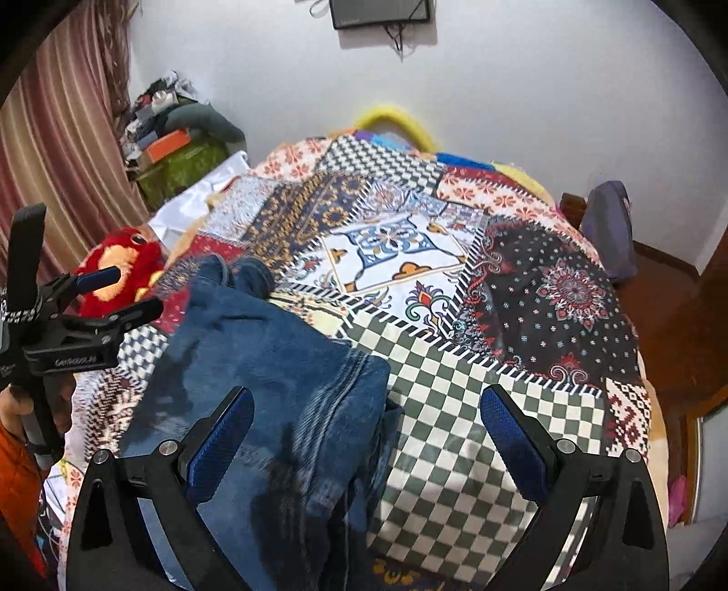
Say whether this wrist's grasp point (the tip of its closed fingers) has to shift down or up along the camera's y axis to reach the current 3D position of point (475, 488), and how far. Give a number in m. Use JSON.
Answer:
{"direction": "down", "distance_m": 0.110}

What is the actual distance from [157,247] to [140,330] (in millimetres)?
299

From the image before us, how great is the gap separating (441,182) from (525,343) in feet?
1.110

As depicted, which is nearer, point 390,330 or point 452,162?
point 390,330

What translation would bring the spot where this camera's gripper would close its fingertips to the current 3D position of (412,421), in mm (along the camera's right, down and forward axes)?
(36, 59, 85)

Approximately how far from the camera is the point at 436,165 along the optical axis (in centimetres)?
49.6

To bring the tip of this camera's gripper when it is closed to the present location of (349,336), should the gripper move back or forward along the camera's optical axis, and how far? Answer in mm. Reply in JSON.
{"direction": "forward", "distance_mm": 123}

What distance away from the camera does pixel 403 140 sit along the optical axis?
111.9cm

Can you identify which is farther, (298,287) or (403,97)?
(403,97)

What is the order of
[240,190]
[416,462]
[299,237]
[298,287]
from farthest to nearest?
[240,190] → [299,237] → [298,287] → [416,462]

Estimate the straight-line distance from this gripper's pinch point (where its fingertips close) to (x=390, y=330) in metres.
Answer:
0.129

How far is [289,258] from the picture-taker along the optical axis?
0.352m

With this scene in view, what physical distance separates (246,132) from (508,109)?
1384 mm

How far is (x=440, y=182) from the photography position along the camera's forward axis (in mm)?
461

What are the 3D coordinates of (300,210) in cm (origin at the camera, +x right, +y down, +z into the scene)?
(-11.4, -16.2, 44.8)

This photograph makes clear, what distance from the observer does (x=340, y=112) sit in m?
1.112

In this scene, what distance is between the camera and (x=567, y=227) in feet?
1.234

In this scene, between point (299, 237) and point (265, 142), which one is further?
point (265, 142)

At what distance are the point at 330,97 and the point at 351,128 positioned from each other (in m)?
0.199

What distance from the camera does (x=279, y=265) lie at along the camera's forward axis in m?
0.345

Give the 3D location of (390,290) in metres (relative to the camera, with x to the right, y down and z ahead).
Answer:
(0.023, -0.014, 0.275)

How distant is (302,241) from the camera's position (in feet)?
1.272

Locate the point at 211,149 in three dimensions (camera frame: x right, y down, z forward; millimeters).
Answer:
(-906, -907, 1252)

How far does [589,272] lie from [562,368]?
0.166 m

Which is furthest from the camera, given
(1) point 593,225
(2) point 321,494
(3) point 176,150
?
(3) point 176,150

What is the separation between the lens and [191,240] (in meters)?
0.483

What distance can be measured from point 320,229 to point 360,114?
1037 mm
